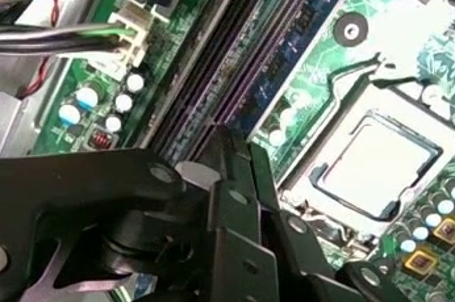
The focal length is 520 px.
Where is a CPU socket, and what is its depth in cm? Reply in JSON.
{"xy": [384, 146], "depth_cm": 19.5}
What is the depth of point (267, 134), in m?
0.20
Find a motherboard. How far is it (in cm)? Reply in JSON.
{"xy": [420, 78], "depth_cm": 18.6}
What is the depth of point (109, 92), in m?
0.19
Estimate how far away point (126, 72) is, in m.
0.17
